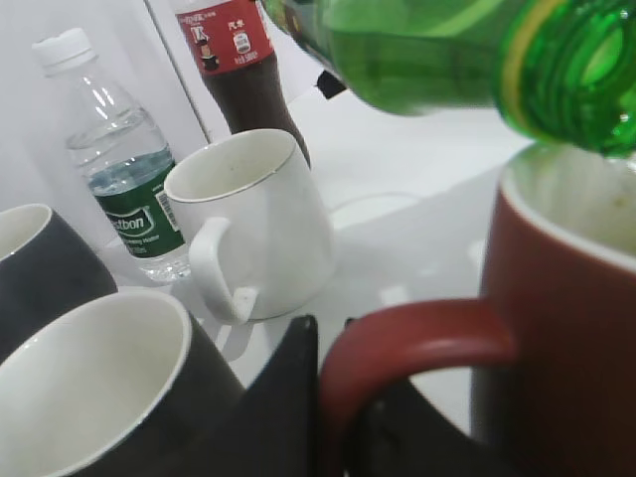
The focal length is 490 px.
Tell me the distance between the white mug at (253, 224) and pixel (354, 173).
Answer:
I'd say 0.165 m.
Check if pixel (354, 173) is closer to camera than the white mug at (253, 224).
Answer:
No.
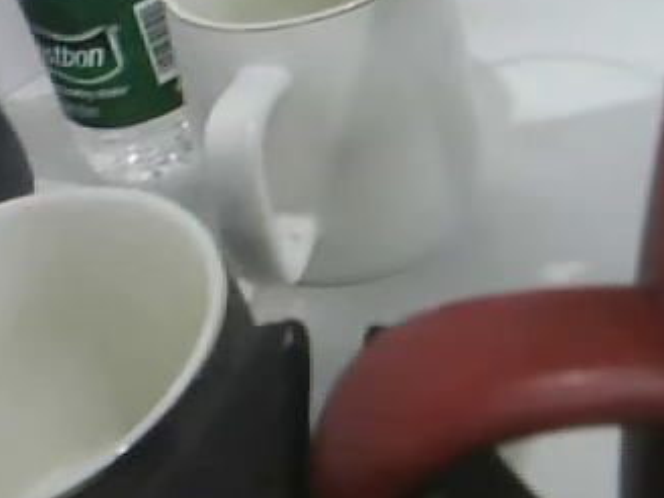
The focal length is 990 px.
Tell me the distance between the white mug at (341, 84) and pixel (484, 274).
Answer:
I'd say 0.069 m.
Check if pixel (98, 217) is closer to camera than the white mug at (341, 84).
Answer:
Yes.
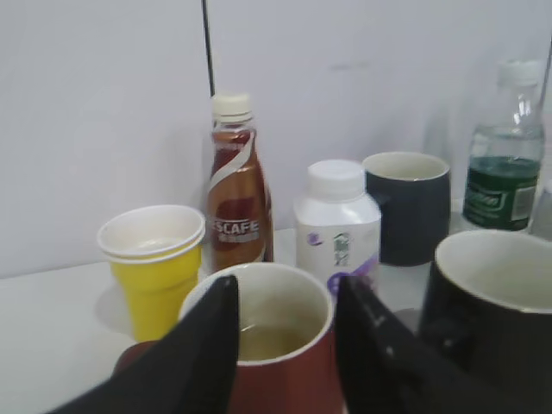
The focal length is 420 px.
Tell me the distance between pixel (389, 313) and the cup at (281, 383).
Answer:
I'd say 0.102 m.
Check if pixel (389, 313) is closer to camera than the cup at (281, 383).
Answer:
Yes.
